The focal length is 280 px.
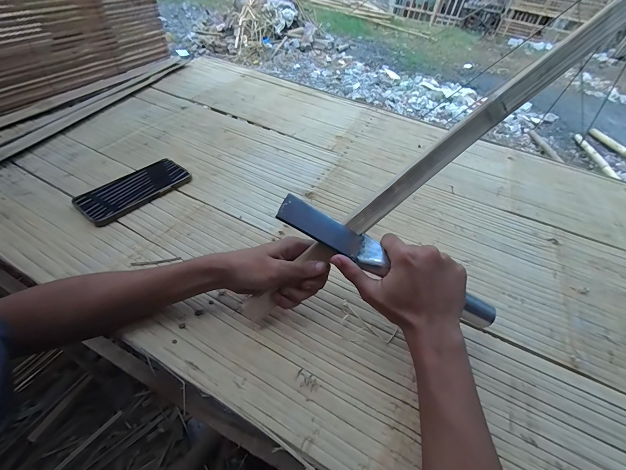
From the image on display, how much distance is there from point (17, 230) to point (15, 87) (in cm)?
40.4

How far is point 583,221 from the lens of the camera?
1.708ft

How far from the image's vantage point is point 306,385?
0.954 ft

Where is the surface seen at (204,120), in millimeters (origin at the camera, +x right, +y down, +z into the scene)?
(-257, -270, 657)

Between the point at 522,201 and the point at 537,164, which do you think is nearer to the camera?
the point at 522,201

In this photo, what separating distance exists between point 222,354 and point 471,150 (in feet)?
2.253

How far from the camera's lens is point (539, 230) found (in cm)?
50.0

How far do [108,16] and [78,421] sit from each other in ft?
3.821

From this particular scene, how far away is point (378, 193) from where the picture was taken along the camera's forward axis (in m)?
0.310

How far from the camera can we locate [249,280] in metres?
0.293

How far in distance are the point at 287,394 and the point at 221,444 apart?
841 millimetres

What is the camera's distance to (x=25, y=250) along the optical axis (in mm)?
374

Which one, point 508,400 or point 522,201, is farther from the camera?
point 522,201

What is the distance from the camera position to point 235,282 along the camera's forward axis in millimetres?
303

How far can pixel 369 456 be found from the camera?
254 millimetres

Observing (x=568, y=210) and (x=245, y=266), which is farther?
(x=568, y=210)

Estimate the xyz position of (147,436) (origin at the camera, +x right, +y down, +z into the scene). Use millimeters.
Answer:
(-524, 639, 886)

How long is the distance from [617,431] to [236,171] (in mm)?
617

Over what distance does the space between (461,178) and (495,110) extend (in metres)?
0.302

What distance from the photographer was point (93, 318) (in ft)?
0.919

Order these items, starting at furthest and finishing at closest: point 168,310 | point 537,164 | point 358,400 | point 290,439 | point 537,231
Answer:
1. point 537,164
2. point 537,231
3. point 168,310
4. point 358,400
5. point 290,439

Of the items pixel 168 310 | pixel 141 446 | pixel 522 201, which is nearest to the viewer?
pixel 168 310

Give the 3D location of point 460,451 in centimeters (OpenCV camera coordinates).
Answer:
(11.6, 17.1, 22.0)
